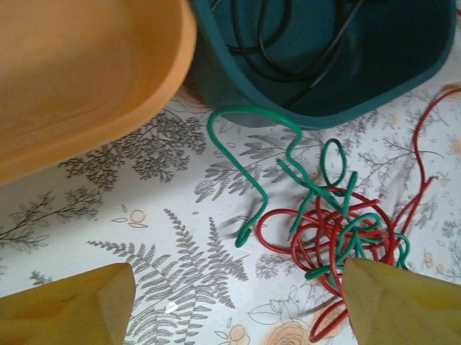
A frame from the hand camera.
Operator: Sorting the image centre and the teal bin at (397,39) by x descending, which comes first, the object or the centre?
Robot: the object
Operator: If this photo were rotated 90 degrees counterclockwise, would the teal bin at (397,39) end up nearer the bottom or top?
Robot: top
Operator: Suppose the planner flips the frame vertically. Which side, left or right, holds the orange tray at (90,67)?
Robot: left
